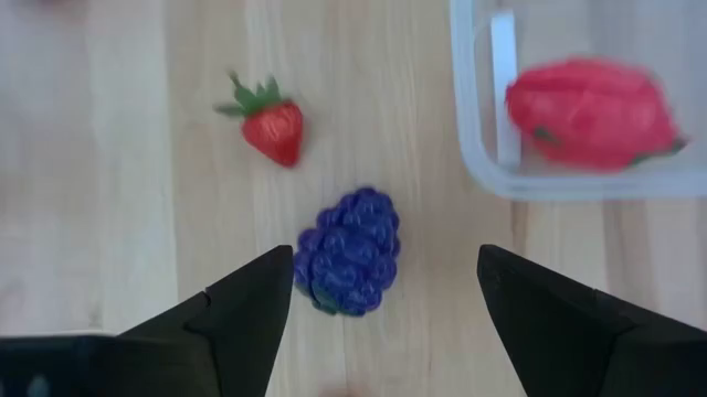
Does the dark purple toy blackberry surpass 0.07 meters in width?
no
